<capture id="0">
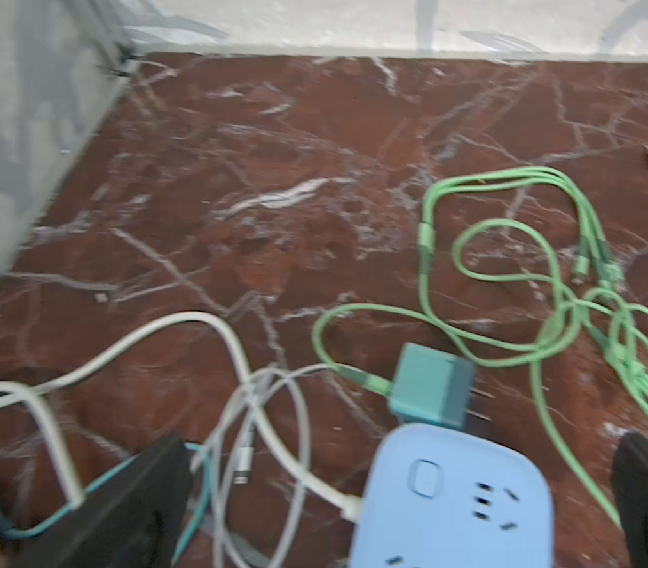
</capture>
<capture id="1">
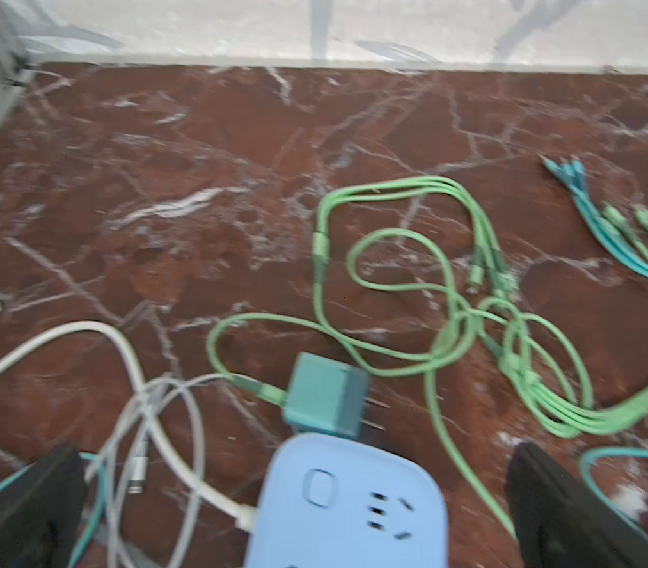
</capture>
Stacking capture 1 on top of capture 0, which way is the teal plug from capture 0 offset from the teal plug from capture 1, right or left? right
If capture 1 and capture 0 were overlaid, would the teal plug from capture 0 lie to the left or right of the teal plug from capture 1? right
